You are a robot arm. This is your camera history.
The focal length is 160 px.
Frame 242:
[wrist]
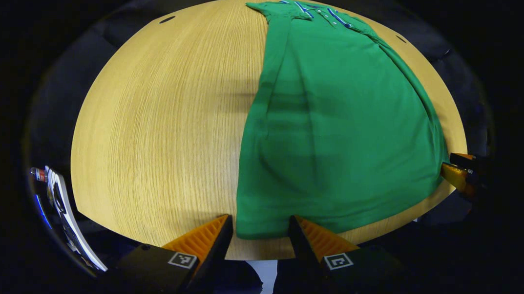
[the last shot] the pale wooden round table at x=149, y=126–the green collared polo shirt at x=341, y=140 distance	21.0cm.
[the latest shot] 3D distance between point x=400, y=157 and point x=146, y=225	32.6cm.
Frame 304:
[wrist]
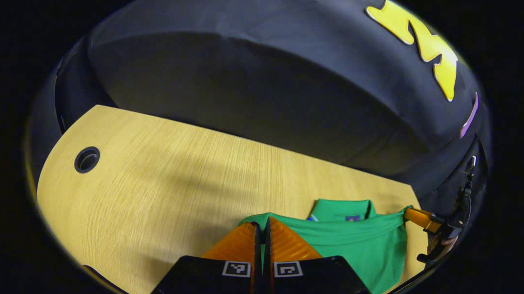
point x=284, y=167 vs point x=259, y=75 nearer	Point x=259, y=75.
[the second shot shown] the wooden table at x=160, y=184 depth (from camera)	16.9cm.
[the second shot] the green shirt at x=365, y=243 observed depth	17.4cm.
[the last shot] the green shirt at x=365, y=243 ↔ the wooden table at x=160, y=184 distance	34.0cm.
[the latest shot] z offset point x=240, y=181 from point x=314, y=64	4.4cm.
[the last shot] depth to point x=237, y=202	19.1cm.
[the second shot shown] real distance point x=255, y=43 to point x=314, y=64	8.4cm.
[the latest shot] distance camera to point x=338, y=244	17.1cm.
